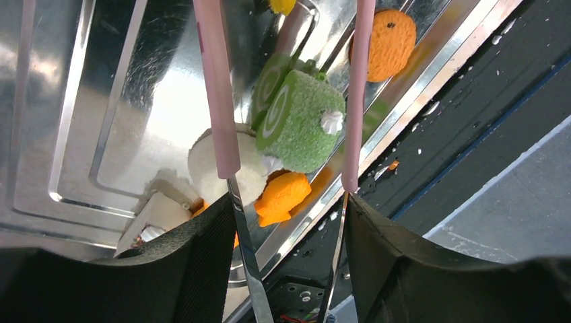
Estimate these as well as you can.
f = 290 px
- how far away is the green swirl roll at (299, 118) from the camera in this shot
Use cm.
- That's 15.5 centimetres.
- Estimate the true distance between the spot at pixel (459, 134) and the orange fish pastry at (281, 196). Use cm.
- Around 15.7 centimetres, point to point.
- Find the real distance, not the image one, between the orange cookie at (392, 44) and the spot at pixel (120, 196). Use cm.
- My estimate is 21.8 centimetres.
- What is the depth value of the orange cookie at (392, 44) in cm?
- It's about 17.5 centimetres away.
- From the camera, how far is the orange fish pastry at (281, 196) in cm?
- About 22.1 centimetres.
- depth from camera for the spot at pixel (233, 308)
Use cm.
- Maybe 35.1 centimetres.
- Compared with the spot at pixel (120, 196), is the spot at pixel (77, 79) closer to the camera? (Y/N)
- Y
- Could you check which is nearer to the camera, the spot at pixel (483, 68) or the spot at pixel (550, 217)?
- I'd say the spot at pixel (483, 68).
